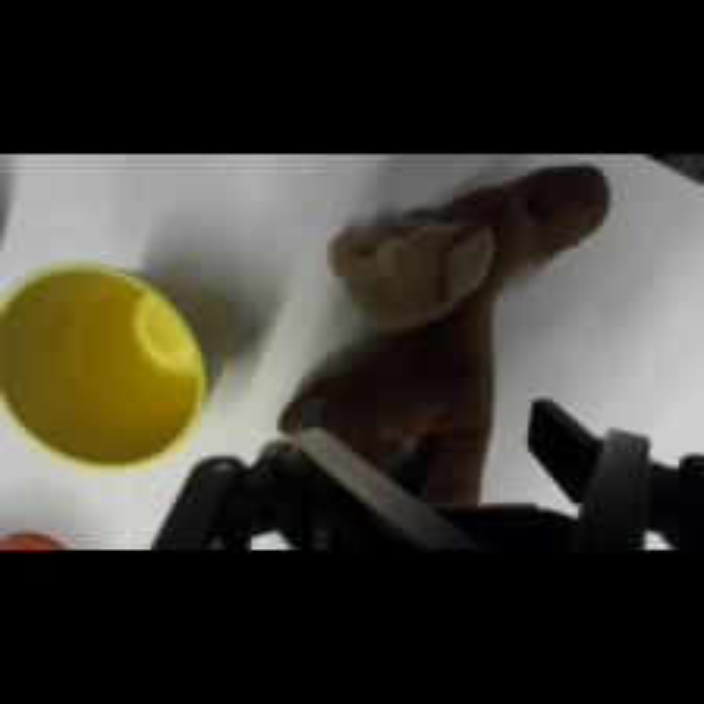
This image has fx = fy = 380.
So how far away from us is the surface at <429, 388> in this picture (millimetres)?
About 166 mm from the camera.
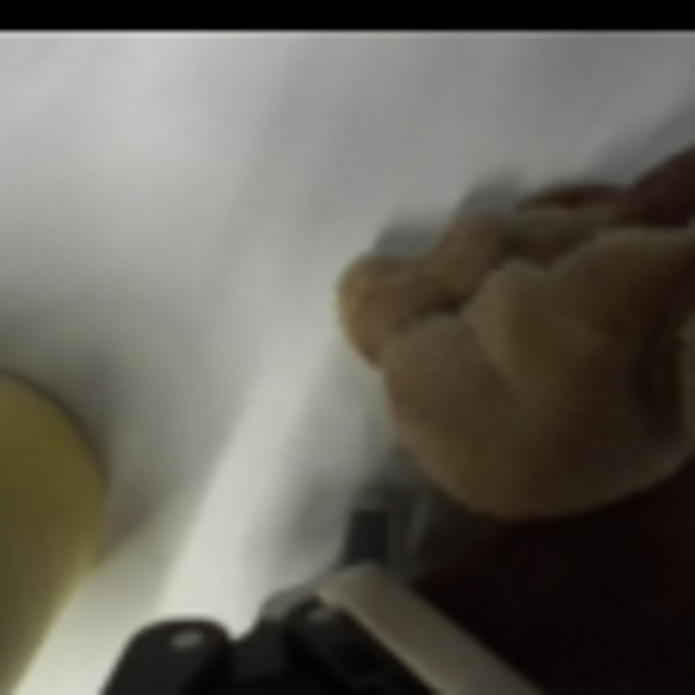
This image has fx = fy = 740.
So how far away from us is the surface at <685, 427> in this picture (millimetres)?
About 99 mm from the camera.
